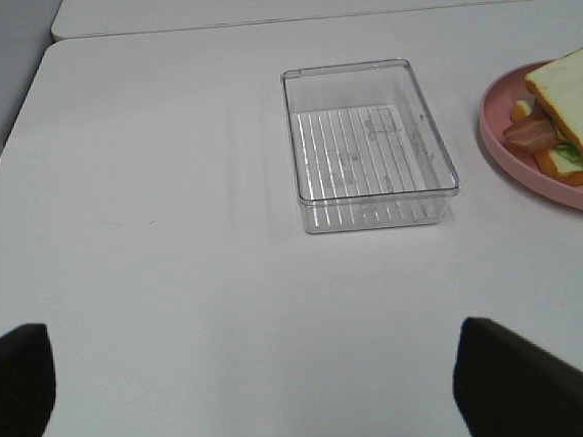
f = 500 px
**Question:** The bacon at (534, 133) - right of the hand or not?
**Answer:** Yep.

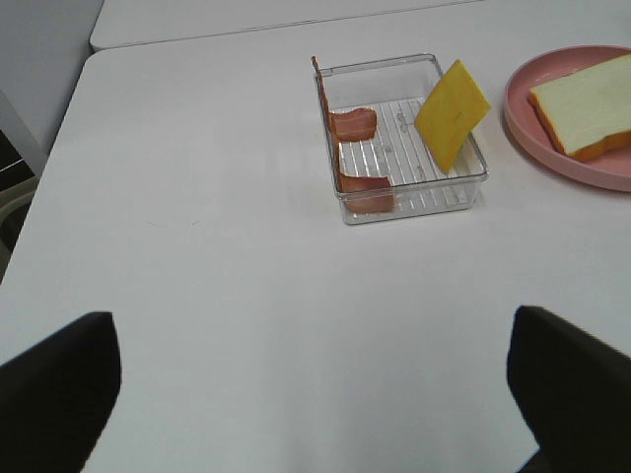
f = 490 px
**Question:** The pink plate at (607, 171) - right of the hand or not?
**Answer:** Yep.

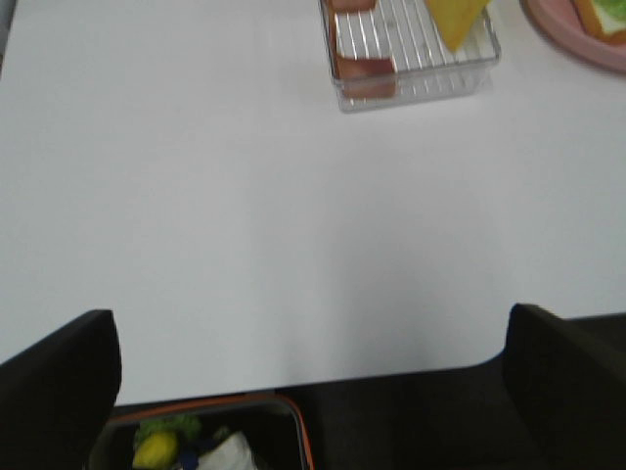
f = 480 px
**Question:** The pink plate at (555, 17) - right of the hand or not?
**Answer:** Yep.

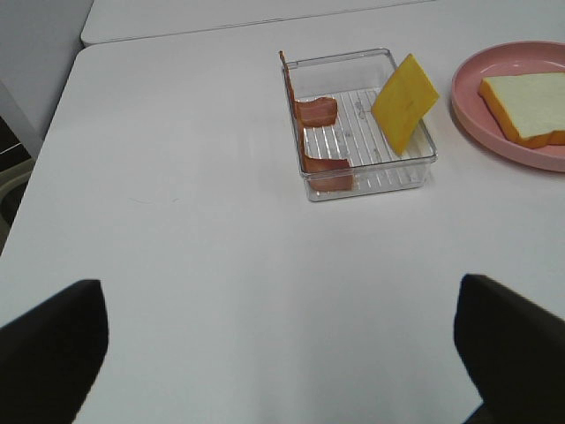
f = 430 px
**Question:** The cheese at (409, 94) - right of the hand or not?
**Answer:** Yep.

